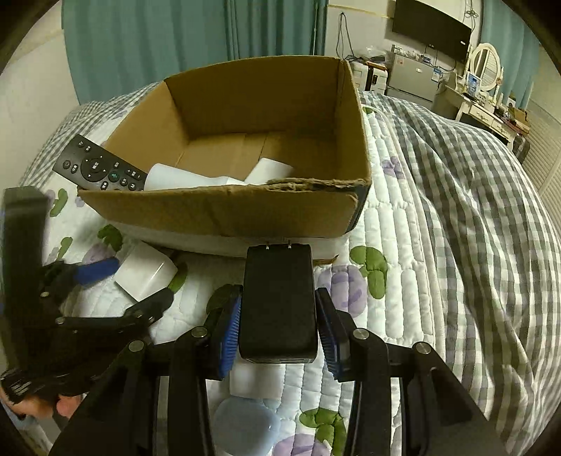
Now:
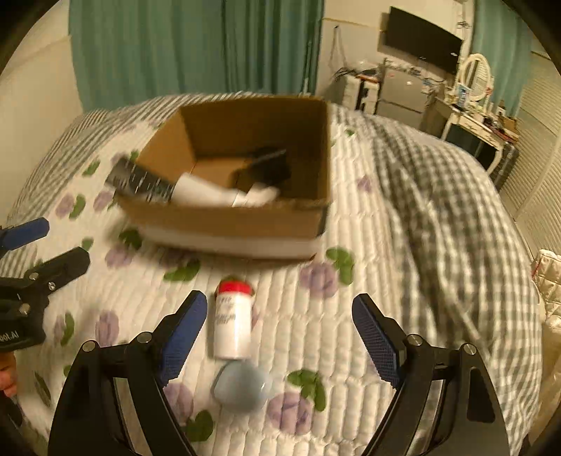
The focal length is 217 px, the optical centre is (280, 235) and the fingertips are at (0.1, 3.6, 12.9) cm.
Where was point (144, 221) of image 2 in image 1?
[112, 213]
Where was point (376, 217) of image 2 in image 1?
[410, 208]
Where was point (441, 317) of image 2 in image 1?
[488, 335]
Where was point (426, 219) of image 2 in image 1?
[470, 211]
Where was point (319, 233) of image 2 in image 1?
[352, 224]
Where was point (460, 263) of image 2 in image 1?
[508, 267]
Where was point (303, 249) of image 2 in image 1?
[323, 248]
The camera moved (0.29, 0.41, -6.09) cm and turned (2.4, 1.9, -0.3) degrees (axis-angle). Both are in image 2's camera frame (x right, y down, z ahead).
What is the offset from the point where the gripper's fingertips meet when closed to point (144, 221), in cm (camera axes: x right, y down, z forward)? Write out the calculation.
In image 1: (112, 213)
Lens distortion: too large to triangulate
Depth: about 19.4 cm
Right of the camera: about -14.2 cm
Down from the camera: about -1.5 cm
Offset = (right, down, depth) - fingertips = (-14.2, -1.5, 19.4) - (0.1, 3.6, 12.9) = (-14.3, -5.1, 6.5) cm
Between the fingers? no
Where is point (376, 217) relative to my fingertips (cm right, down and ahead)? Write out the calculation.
In image 1: (410, 208)
Lens distortion: too large to triangulate
Depth: about 25.3 cm
Right of the camera: about 12.1 cm
Down from the camera: about -2.3 cm
Offset = (right, down, depth) - fingertips = (12.1, -2.3, 25.3) - (0.1, 3.6, 12.9) = (12.0, -5.9, 12.4) cm
Between the fingers? no
